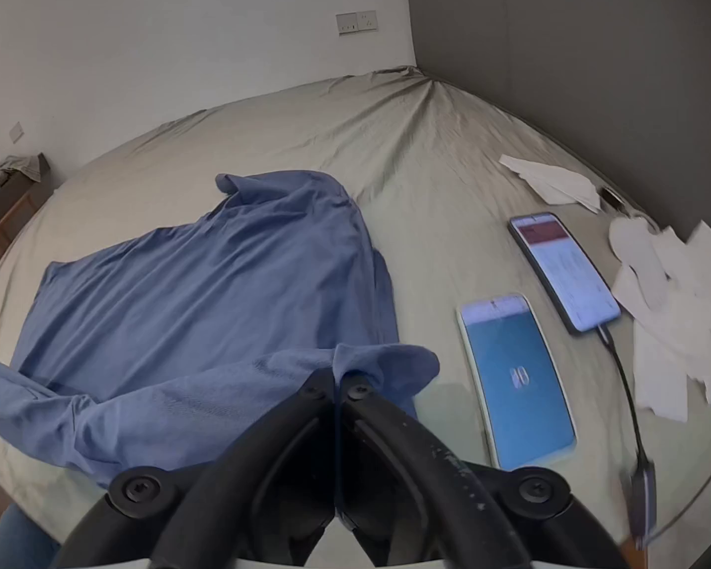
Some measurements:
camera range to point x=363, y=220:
350 millimetres
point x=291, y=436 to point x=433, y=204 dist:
340 millimetres
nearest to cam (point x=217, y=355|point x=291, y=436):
point x=291, y=436
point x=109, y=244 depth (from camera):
406 millimetres
